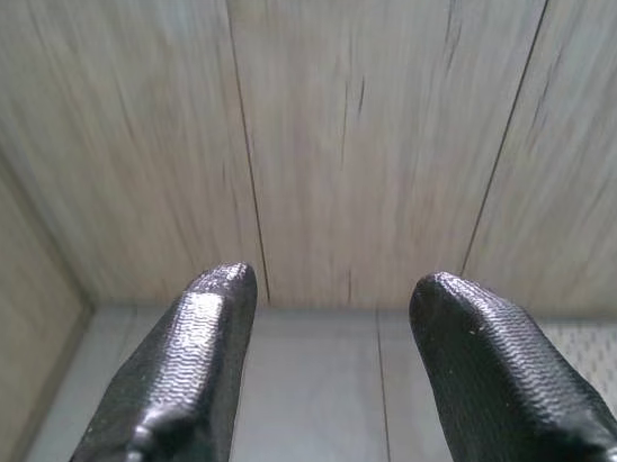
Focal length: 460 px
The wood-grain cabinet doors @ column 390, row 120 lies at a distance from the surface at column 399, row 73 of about 7.1 centimetres.
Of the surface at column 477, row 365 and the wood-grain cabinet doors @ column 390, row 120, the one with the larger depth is the wood-grain cabinet doors @ column 390, row 120.
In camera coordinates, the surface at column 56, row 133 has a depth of 71.7 centimetres.
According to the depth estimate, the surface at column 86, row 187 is 79.2 centimetres from the camera.
